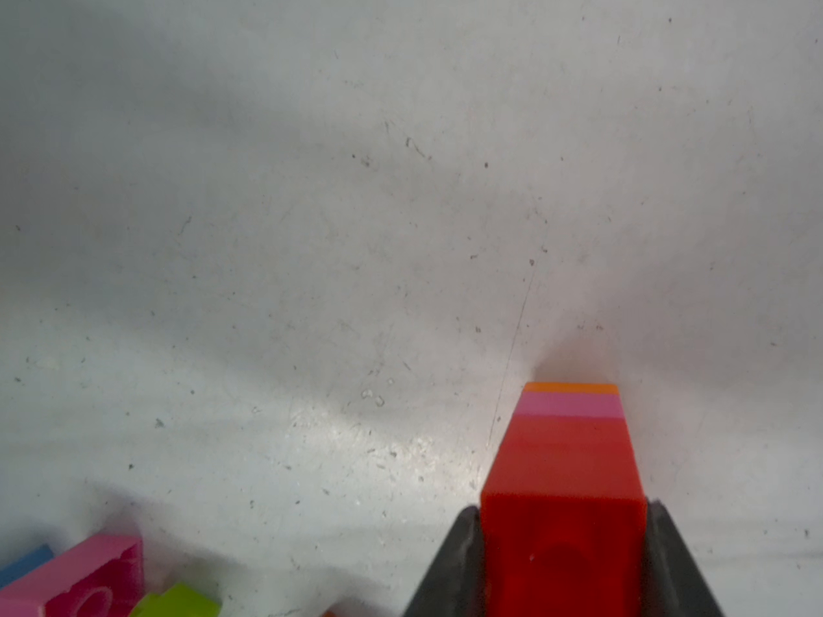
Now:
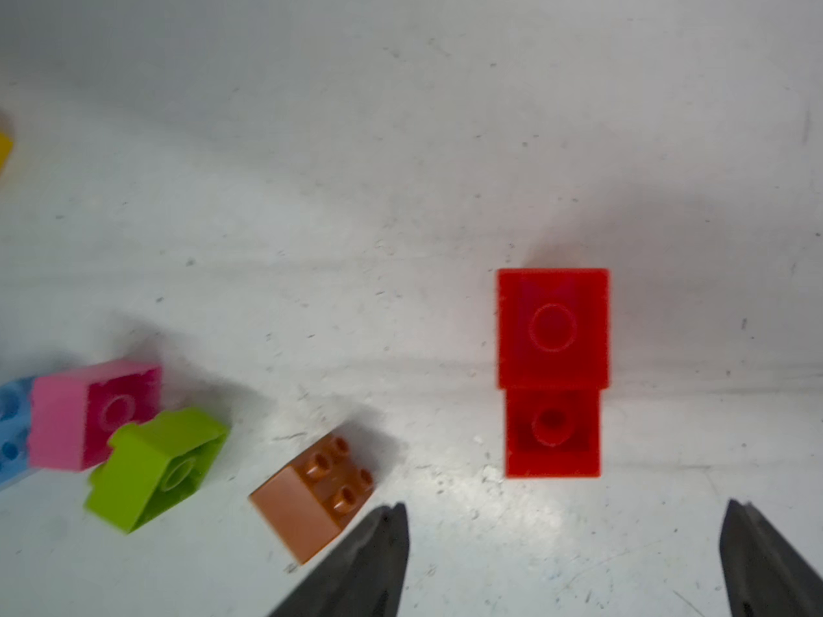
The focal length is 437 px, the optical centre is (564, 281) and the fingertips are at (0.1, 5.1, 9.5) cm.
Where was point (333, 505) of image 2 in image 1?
out of view
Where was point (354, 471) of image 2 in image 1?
out of view
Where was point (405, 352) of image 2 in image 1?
[406, 517]
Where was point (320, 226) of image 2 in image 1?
[297, 376]
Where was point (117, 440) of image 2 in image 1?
out of view
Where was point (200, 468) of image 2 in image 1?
out of view
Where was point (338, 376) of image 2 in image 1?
[332, 545]
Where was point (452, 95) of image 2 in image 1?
[438, 208]
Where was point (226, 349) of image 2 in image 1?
[208, 519]
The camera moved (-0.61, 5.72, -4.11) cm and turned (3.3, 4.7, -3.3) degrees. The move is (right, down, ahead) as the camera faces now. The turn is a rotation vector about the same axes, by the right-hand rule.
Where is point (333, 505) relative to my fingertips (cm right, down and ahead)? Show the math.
In image 1: out of view, so can't triangulate
Depth: about 16.4 cm
Right of the camera: about -8.7 cm
Down from the camera: about 7.8 cm
Offset = (right, down, depth) - fingertips = (-8.7, 7.8, 16.4) - (0.1, 5.1, 9.5) = (-8.8, 2.7, 6.9) cm
Between the fingers? no
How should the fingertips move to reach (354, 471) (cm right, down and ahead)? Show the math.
In image 1: out of view, so can't triangulate
Depth: about 18.3 cm
Right of the camera: about -8.8 cm
Down from the camera: about 7.4 cm
Offset = (right, down, depth) - fingertips = (-8.8, 7.4, 18.3) - (0.1, 5.1, 9.5) = (-8.9, 2.3, 8.8) cm
Between the fingers? no
